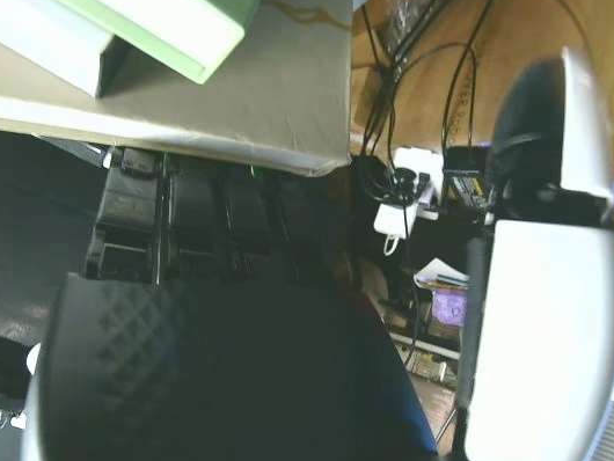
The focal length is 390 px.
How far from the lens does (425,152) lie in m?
0.664

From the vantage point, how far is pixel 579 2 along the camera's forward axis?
0.578m

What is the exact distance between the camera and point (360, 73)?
83.7 cm

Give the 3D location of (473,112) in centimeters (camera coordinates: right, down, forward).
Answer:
(25.8, -18.2, 60.5)

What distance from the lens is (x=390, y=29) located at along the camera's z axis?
0.838 m

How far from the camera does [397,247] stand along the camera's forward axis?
0.869 m

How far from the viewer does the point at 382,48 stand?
83.5 cm

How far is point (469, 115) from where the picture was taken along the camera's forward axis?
0.607 meters

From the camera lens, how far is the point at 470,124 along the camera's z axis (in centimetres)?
60.4

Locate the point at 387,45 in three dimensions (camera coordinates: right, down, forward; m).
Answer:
(0.168, -0.383, 0.833)

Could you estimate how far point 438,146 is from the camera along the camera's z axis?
64.7cm
